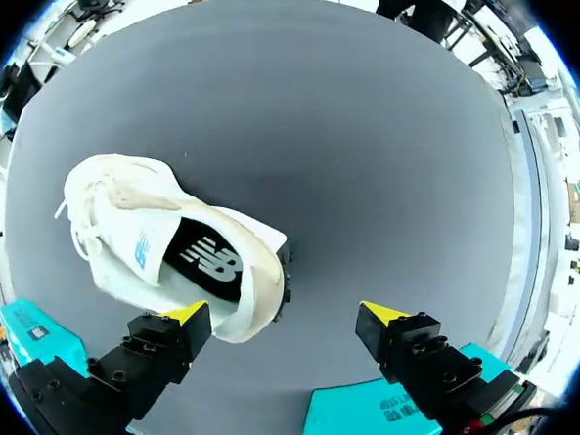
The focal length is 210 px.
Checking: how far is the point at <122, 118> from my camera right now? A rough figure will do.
19 centimeters

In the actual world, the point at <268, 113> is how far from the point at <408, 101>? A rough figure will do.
20 centimeters

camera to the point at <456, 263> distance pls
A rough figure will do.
24 centimeters

